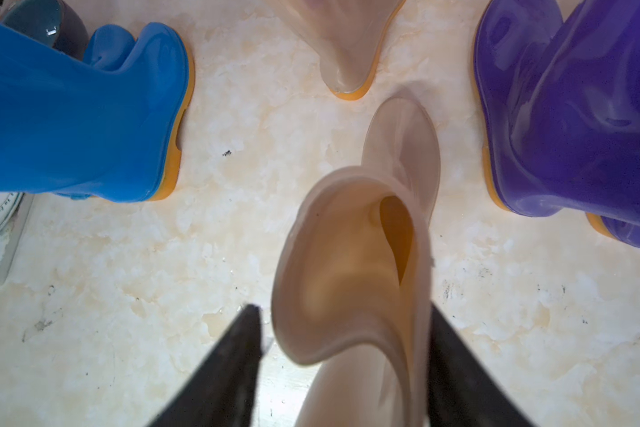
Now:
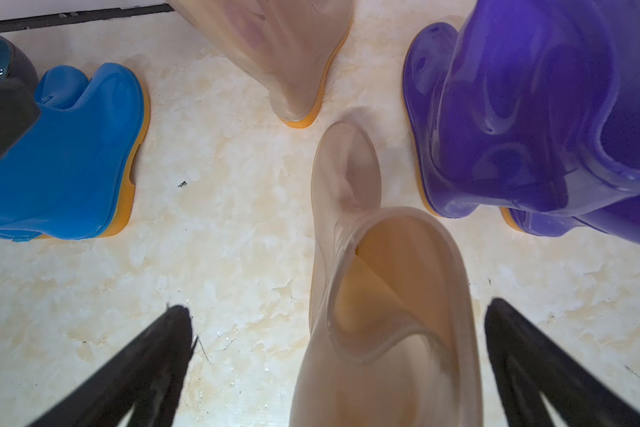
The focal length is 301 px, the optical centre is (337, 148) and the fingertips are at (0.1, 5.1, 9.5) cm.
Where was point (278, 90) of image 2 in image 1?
[331, 57]
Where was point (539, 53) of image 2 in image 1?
out of view
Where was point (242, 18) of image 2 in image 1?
out of view
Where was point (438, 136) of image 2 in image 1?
[529, 124]
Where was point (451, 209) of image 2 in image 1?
[527, 206]
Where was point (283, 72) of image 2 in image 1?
[339, 36]
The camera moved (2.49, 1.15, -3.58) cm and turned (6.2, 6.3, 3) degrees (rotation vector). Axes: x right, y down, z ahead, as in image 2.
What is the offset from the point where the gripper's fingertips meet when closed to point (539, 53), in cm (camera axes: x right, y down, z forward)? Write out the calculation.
Match in image 1: out of view, so can't triangulate
Depth by eye ≈ 16.6 cm
Right of the camera ≈ 11.1 cm
Down from the camera ≈ -4.9 cm
From the fingertips = (right, down, depth) - fingertips = (11.1, -4.9, 16.6) - (0.1, 5.1, 9.5) = (11.0, -10.0, 7.1) cm
Between the fingers? no
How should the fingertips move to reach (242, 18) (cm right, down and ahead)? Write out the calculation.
Match in image 1: out of view, so can't triangulate
Depth by eye ≈ 23.1 cm
Right of the camera ≈ -7.3 cm
Down from the camera ≈ -9.3 cm
From the fingertips = (right, down, depth) - fingertips = (-7.3, -9.3, 23.1) - (0.1, 5.1, 9.5) = (-7.4, -14.4, 13.6) cm
Between the fingers? no
